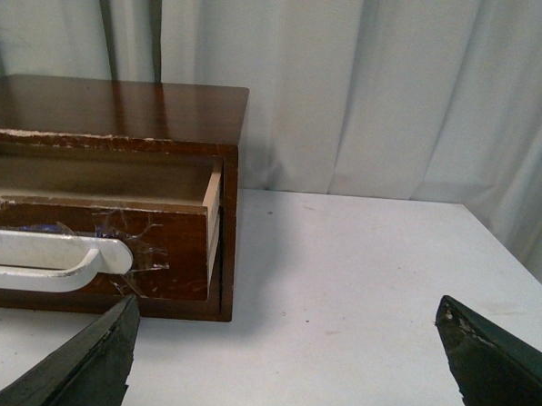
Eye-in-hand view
1. The drawer @ (170, 250) within 5 inches of the fingers' ends? (Y/N)
N.
